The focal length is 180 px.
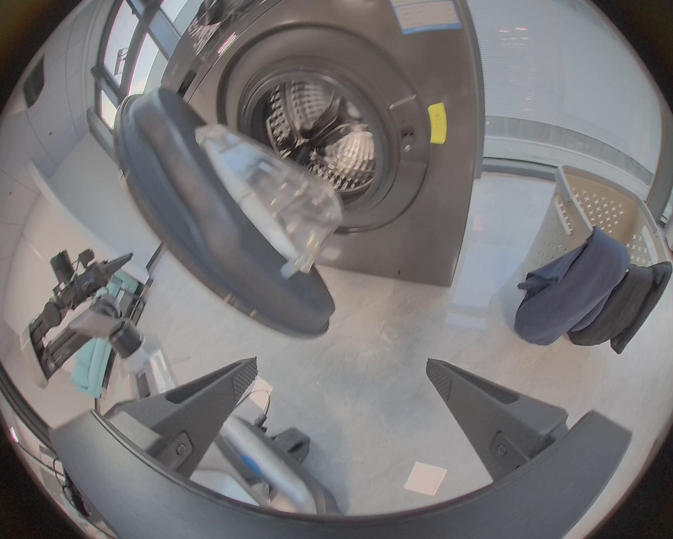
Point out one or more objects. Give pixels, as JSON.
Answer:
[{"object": "small white square", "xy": [426, 479]}]

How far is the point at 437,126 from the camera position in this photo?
18.4 centimetres

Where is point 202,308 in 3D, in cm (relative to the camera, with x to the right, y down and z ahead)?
(-87.3, 25.8, 100.9)

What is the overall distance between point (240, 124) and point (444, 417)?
845mm

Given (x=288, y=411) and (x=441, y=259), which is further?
(x=288, y=411)

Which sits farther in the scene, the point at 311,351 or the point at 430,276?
the point at 311,351

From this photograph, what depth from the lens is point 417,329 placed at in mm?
505

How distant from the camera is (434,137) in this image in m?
0.198

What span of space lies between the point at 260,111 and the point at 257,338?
0.776 meters

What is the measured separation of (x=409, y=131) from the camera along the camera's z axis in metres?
0.212

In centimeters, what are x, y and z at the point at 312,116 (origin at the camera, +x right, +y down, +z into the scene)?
(-8.1, -51.4, 50.0)

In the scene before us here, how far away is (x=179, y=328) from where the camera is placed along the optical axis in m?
1.020

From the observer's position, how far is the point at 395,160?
263mm

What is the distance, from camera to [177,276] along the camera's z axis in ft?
4.924

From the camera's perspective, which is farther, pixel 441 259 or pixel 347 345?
pixel 347 345

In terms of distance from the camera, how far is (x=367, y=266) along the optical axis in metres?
0.605

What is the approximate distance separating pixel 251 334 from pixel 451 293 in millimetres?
804

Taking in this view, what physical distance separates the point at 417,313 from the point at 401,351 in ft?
0.420
